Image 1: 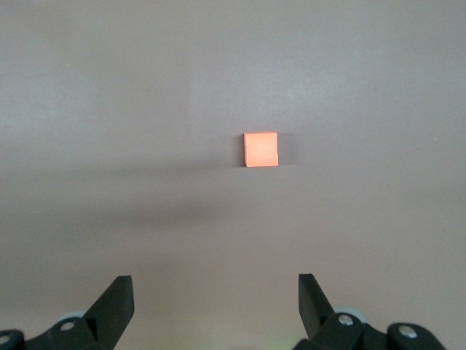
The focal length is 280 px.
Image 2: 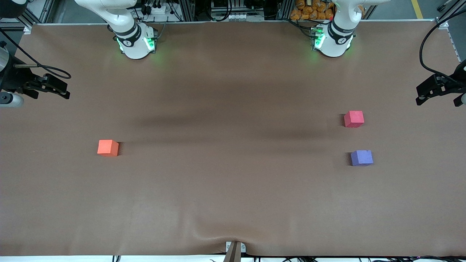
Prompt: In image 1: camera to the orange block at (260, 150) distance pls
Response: about 55.4 cm

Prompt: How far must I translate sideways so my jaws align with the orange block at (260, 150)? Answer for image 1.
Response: right: 6.6 cm

